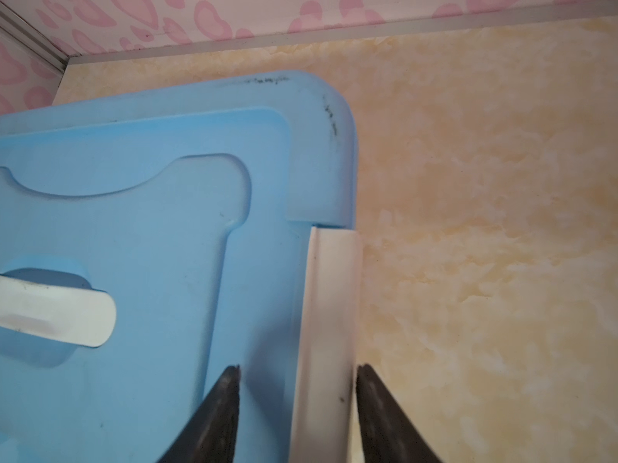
(1) Looking at the gripper, is the blue lid off to its left or its right?
A) right B) left
Solution: B
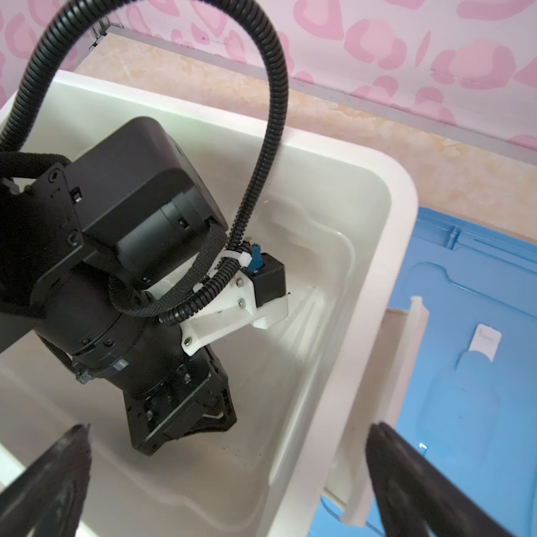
(2) Looking at the gripper, is the blue lid off to its left or its right?
A) left B) right
Solution: B
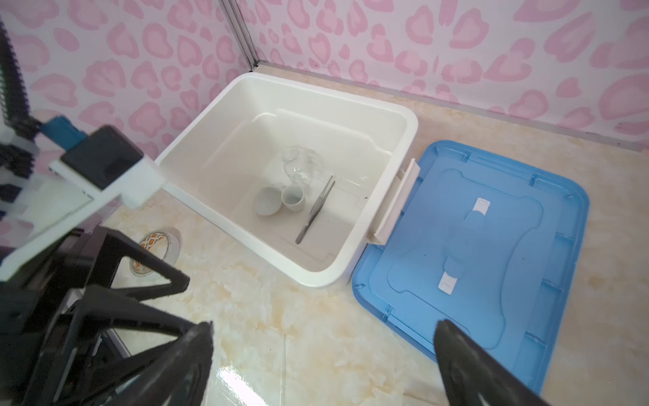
(3) Looking at the gripper, is the white tub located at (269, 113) off to its left or its right?
A) right B) left
Solution: B
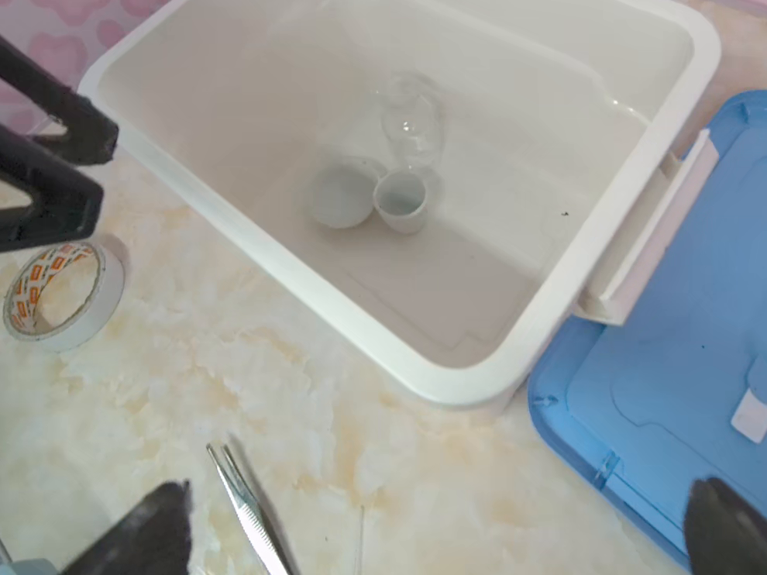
(4) Looking at the gripper, is the white tub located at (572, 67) off to its left or its right?
A) left B) right
Solution: B
